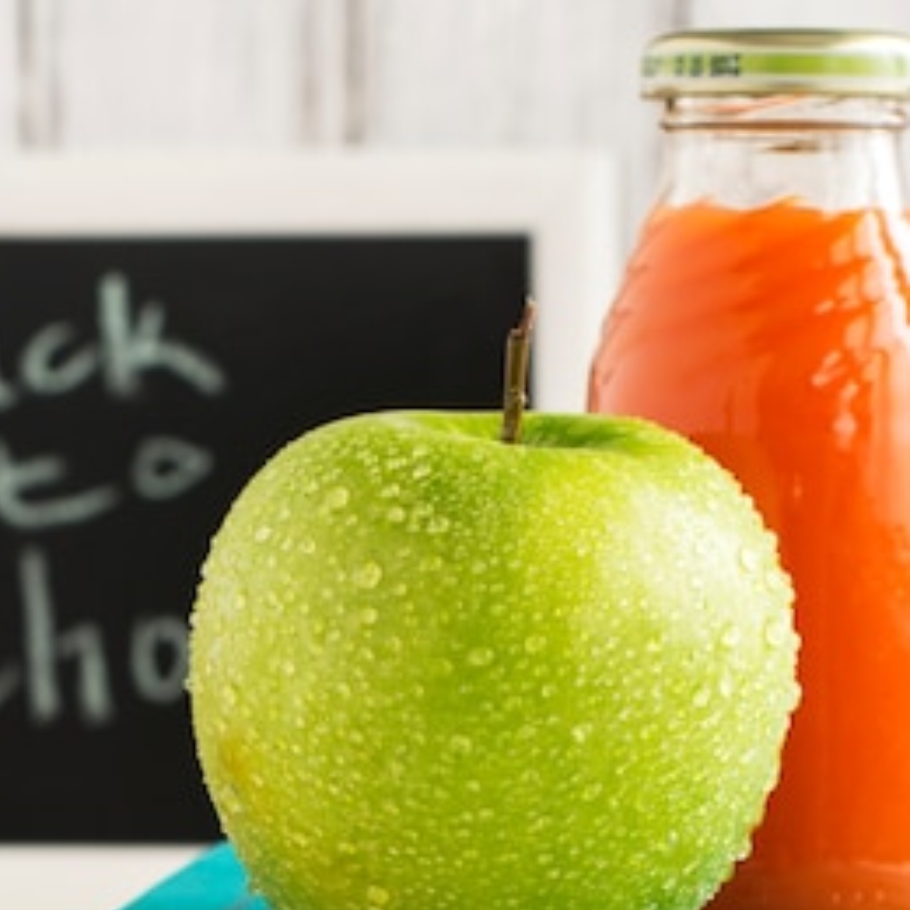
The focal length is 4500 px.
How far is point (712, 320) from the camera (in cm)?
61.3
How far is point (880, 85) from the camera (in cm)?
60.6
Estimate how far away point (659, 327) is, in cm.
61.8
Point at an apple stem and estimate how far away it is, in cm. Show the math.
Pixel: (516, 372)
Edge pixels: (509, 442), (526, 295)
Apparent size = √((526 − 509)² + (442 − 295)²) = 148 px
True size ≈ 1.9 cm
Distance = focal length × true size ÷ apparent size = 4500 × 1.9 ÷ 148 = 57.8 cm
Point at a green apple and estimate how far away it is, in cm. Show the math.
Pixel: (491, 691)
Edge pixels: (246, 859), (757, 516)
Apparent size = √((757 − 246)² + (859 − 516)²) = 615 px
True size ≈ 7.7 cm
Distance = focal length × true size ÷ apparent size = 4500 × 7.7 ÷ 615 = 56.3 cm
